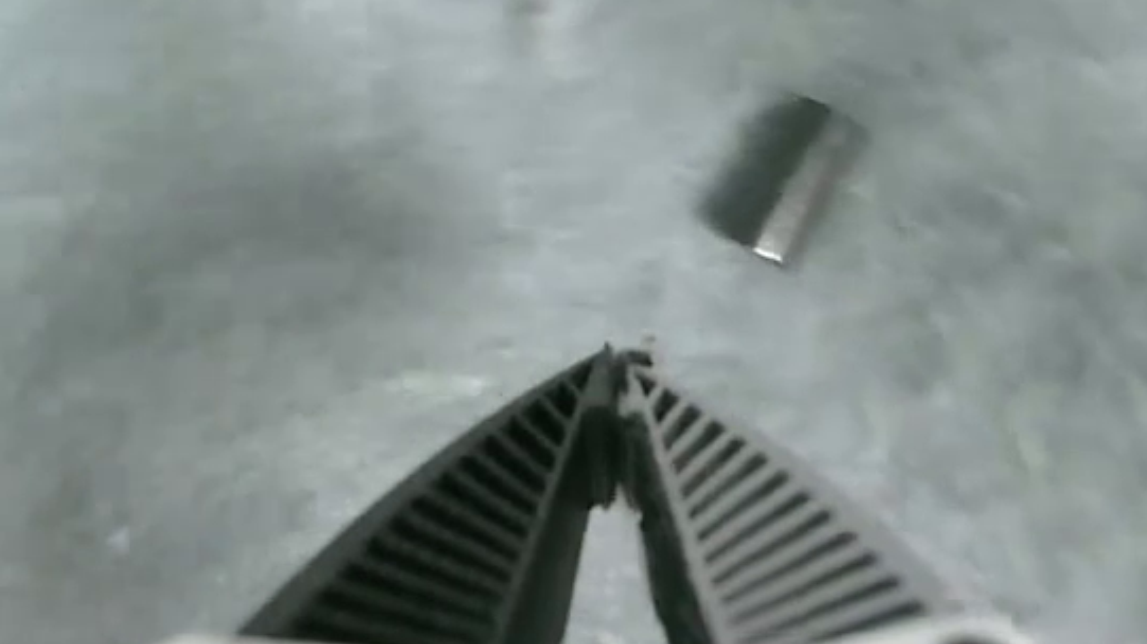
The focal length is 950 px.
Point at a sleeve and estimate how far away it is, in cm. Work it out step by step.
Position in the image: (783, 176)
Endpoints: (740, 245), (823, 102)
Apparent size = √((823 − 740)² + (245 − 102)²) = 165 px
True size ≈ 3.5 cm
Depth = focal length × true size ÷ apparent size = 950 × 3.5 ÷ 165 = 20.2 cm
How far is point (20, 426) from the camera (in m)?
0.24
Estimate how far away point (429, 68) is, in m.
0.23
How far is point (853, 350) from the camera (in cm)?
20.3
